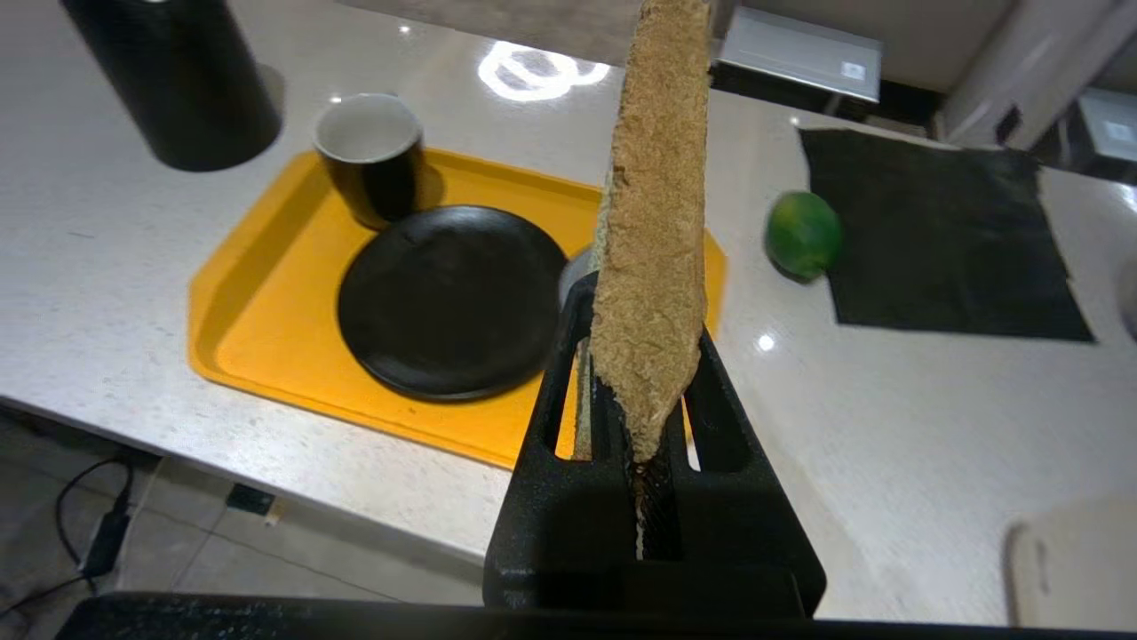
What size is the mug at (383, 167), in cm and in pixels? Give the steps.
Physical size ≈ 11.3 cm
Opposite edges: (348, 97), (407, 215)
Apparent size = √((407 − 348)² + (215 − 97)²) = 132 px
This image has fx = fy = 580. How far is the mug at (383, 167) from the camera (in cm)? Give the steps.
Depth = focal length × physical size / apparent size = 580 × 11.3 / 132 = 49.7 cm
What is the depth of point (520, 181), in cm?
59.1
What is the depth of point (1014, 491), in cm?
44.9
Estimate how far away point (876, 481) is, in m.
0.446
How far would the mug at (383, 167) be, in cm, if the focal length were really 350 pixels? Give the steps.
Depth = focal length × physical size / apparent size = 350 × 11.3 / 132 = 30.0 cm
